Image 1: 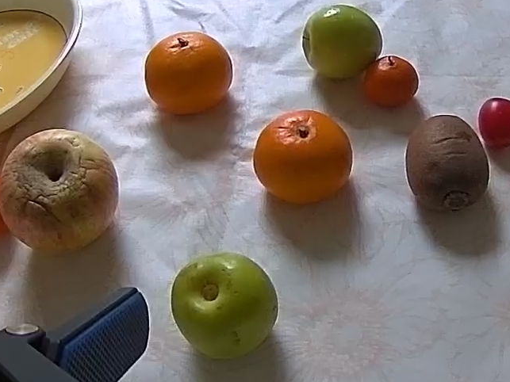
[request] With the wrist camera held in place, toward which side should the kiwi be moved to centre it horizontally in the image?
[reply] left
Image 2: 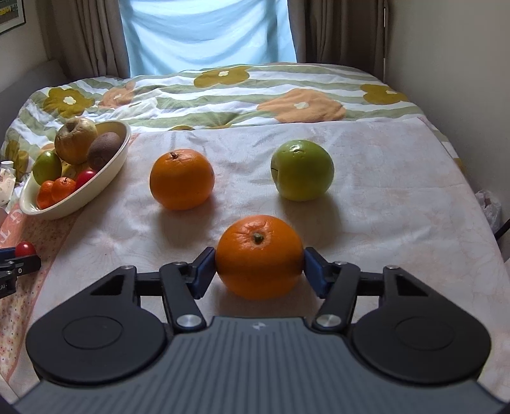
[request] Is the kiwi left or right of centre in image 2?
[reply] left
